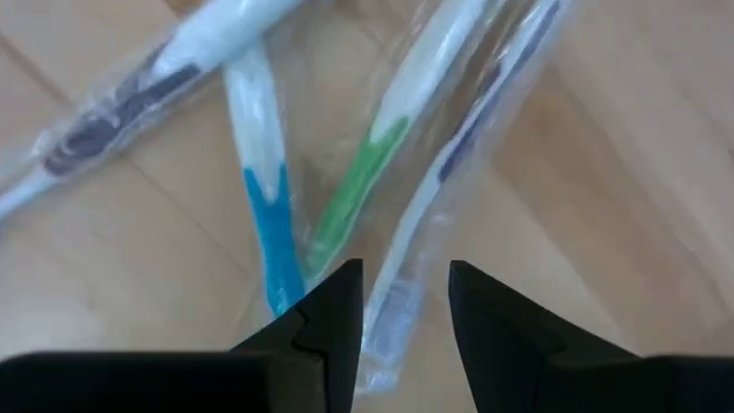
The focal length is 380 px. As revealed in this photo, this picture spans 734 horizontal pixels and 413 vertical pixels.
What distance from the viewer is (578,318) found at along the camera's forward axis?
142 mm

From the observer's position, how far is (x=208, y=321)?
140 millimetres

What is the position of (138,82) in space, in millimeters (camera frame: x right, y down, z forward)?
(-65, -35, 109)

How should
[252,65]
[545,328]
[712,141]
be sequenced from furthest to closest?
[712,141] > [252,65] > [545,328]

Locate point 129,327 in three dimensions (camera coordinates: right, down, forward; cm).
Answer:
(-8.7, 4.4, 14.0)

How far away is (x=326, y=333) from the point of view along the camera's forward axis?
2.53 inches

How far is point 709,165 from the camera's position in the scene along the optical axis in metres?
0.131

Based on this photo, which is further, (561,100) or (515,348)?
(561,100)

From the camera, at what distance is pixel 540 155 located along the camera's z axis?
0.129 meters

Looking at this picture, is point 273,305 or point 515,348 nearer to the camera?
point 515,348

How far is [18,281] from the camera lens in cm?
13.5

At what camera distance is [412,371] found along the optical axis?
0.476 ft

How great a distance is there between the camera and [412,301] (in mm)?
139

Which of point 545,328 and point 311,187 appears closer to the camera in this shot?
point 545,328

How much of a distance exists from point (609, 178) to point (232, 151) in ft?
0.422

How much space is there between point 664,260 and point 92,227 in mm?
203

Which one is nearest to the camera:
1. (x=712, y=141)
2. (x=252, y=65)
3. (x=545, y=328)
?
(x=545, y=328)

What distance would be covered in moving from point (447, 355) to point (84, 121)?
0.490 feet

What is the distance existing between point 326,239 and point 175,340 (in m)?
0.070

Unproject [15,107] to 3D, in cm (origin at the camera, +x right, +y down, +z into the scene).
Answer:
(-11.2, -3.1, 12.3)

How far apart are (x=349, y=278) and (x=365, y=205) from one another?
4.4cm

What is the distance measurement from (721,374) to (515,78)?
0.348 ft

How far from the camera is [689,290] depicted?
14.0 cm
